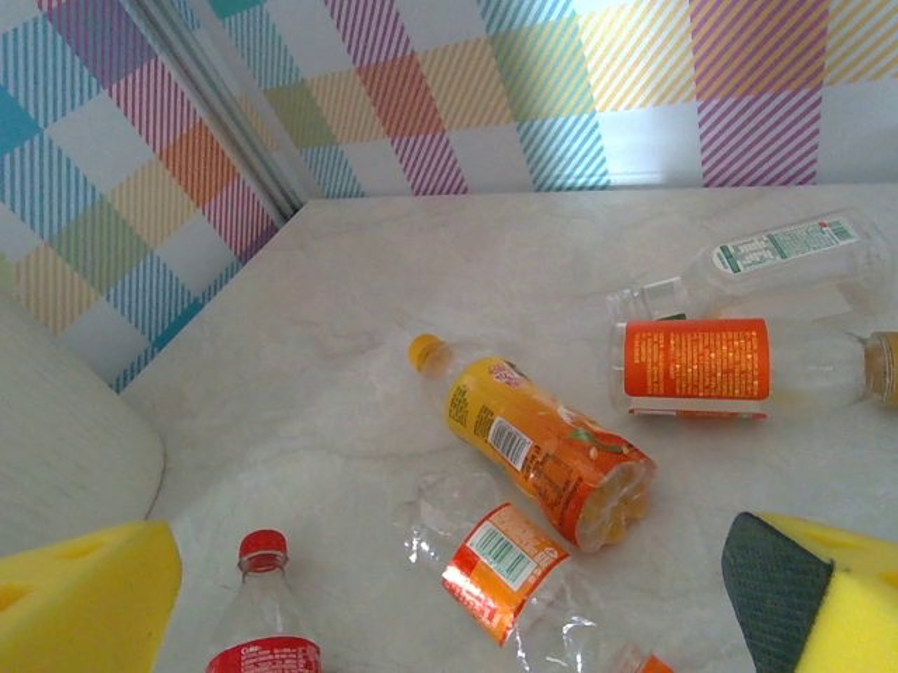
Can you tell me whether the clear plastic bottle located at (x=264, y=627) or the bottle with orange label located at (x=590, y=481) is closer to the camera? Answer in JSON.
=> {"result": "bottle with orange label"}
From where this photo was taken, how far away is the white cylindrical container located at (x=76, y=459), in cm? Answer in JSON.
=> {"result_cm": 42.4}
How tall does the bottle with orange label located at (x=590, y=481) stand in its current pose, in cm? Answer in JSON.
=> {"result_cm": 6.3}
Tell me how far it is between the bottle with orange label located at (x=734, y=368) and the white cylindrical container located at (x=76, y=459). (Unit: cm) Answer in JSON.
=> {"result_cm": 46.7}
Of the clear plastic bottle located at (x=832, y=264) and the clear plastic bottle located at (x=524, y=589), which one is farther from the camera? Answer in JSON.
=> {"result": "clear plastic bottle located at (x=832, y=264)"}
